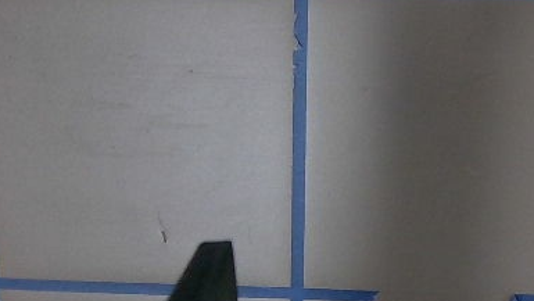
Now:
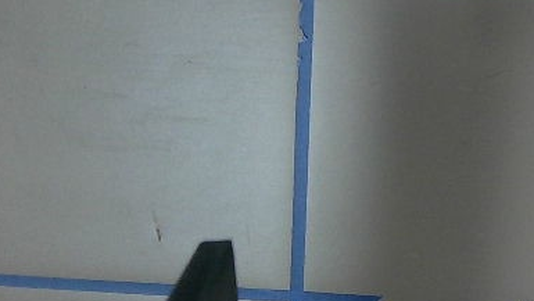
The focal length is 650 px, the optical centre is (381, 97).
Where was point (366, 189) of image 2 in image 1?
[361, 189]
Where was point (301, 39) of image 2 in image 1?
[296, 48]
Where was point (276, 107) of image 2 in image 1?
[274, 112]
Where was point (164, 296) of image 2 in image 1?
[166, 296]
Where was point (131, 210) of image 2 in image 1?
[137, 214]
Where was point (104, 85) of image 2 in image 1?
[110, 95]
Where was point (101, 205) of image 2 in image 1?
[109, 210]
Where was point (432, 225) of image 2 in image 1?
[424, 222]
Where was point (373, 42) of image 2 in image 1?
[365, 49]
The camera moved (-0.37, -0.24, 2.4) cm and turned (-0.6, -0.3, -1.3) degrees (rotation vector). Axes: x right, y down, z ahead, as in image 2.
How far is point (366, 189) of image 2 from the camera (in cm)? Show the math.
In image 1: (361, 189)
Lens distortion: small
With the camera's turn undone = (361, 189) rotated by (0.6, 0.3, 1.3) degrees = (362, 182)
Disparity in y = 182 - 189 = -7 px, too small to triangulate
Depth by eye ≈ 46.1 cm
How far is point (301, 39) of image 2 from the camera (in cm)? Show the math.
In image 1: (296, 48)
Lens distortion: small
With the camera's turn undone = (296, 48) rotated by (0.6, 0.3, 1.3) degrees = (301, 39)
Disparity in x = 301 - 301 = 0 px, too small to triangulate
Depth by eye ≈ 43.6 cm
